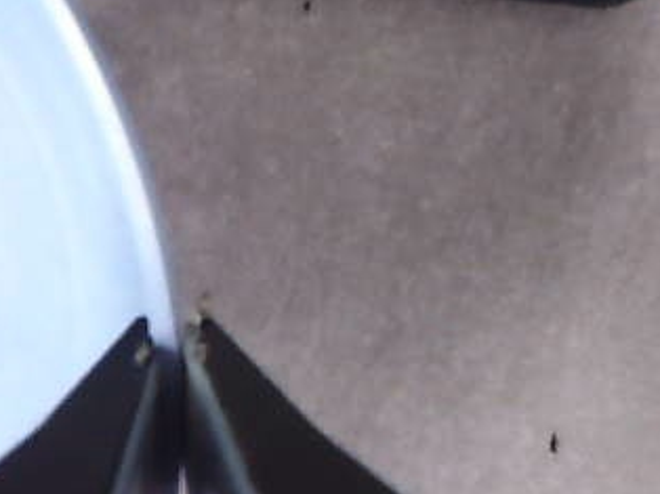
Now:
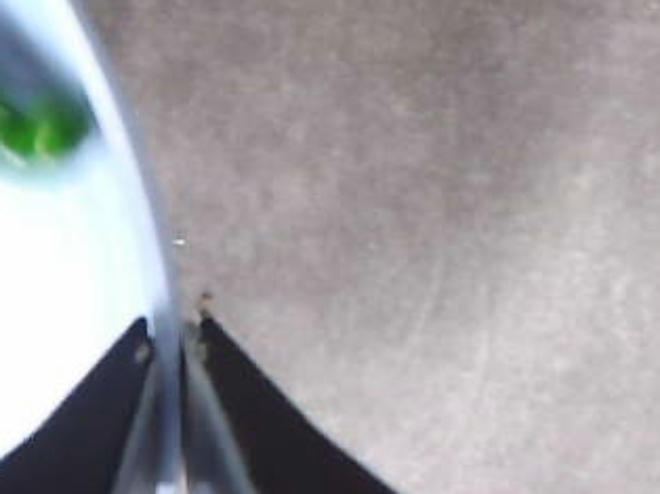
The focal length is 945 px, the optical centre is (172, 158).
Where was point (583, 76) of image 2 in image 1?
[387, 150]
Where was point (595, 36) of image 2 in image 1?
[395, 126]
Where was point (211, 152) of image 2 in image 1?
hidden
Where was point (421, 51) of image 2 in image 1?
[287, 131]
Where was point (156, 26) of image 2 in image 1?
hidden
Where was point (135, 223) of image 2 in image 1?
moved
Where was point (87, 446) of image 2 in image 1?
on the gripper
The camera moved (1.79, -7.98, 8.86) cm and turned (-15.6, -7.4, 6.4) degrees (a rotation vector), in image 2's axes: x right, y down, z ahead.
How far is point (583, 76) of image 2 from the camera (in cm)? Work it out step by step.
In image 1: (387, 150)
Lens distortion: small
Without the rotation = (387, 150) rotated by (15.6, 7.4, -6.4) degrees = (516, -154)
Shift in y = -154 - 76 = -230 px
Pixels from centre = -154 - 158 = -312 px
Depth = (focal length * move down - pixels from centre * move ahead) / shift = (945 * (-7.98) - (-312) * 8.86) / (-230) = (-7541.1 - (-2764.32)) / (-230) = -4776.78 / (-230) = 20.8 cm
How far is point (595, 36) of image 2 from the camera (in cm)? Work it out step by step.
In image 1: (395, 126)
Lens distortion: small
Without the rotation = (395, 126) rotated by (15.6, 7.4, -6.4) degrees = (524, -183)
Shift in y = -183 - 36 = -219 px
Pixels from centre = -183 - 158 = -341 px
Depth = (focal length * move down - pixels from centre * move ahead) / shift = (945 * (-7.98) - (-341) * 8.86) / (-219) = (-7541.1 - (-3021.26)) / (-219) = -4519.84 / (-219) = 20.6 cm
